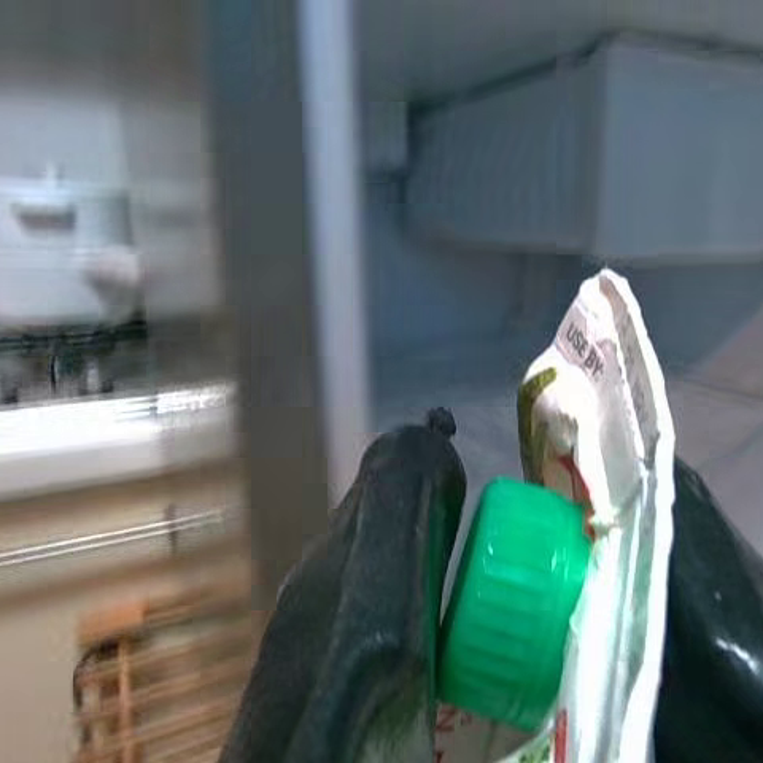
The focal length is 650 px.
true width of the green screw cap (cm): 1.4
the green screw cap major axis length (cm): 2.7
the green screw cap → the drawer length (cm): 28.4
